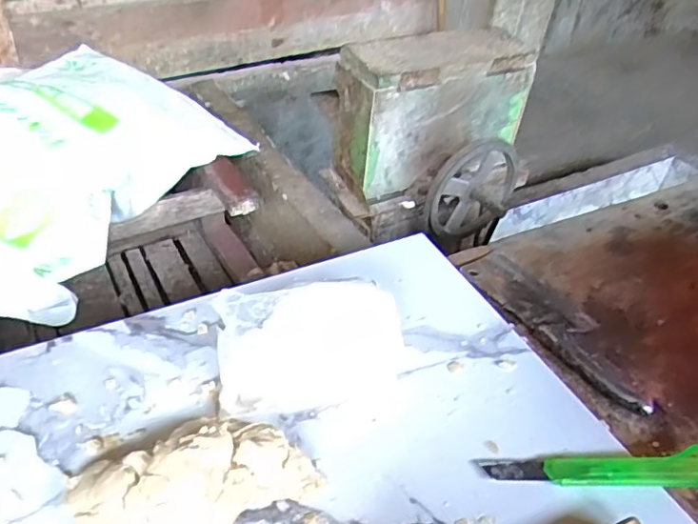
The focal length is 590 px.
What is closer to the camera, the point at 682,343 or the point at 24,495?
the point at 24,495

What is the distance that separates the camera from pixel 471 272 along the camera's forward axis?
677 millimetres

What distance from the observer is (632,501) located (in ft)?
1.52

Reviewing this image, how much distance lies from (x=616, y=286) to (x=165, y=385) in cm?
51.2

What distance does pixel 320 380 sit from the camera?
52.8 cm

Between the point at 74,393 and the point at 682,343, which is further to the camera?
the point at 682,343

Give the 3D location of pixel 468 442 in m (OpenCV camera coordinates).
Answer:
(0.102, 0.154, 0.504)

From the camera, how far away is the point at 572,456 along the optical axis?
0.48 m

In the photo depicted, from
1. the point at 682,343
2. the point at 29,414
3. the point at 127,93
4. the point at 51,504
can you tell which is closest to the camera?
the point at 51,504

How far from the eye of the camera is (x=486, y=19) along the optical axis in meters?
1.79

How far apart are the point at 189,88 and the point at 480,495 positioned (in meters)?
1.28

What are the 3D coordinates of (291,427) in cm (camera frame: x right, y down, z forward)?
(-4.9, 14.3, 51.0)

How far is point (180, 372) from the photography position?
546mm

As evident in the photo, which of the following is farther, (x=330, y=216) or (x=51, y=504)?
(x=330, y=216)

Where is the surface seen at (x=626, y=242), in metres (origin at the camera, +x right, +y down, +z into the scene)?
(0.353, -0.025, 0.751)

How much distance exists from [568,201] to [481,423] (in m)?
1.66

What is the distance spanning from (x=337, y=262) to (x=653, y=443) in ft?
1.17

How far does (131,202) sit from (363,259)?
1.731 feet

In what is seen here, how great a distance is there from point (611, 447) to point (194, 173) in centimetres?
88.8

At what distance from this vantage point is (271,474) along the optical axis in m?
0.43

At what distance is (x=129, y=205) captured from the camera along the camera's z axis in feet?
3.33

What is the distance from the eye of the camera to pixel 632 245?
74.5 centimetres

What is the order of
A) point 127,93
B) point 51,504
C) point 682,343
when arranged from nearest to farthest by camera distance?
1. point 51,504
2. point 682,343
3. point 127,93
